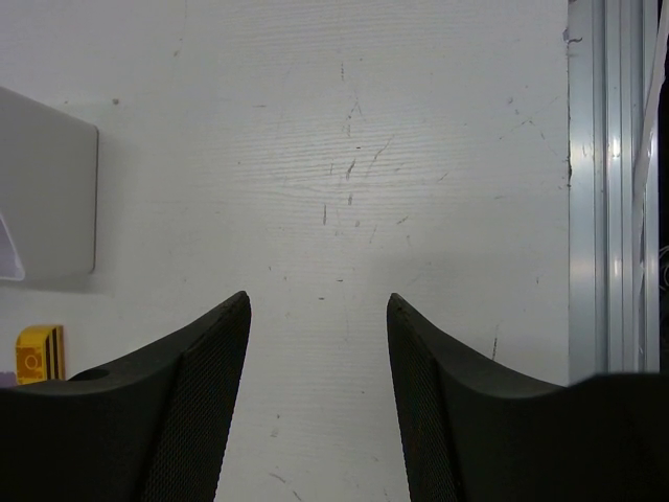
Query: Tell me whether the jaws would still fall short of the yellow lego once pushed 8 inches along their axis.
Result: No
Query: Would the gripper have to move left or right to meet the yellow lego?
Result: For the yellow lego, it's left.
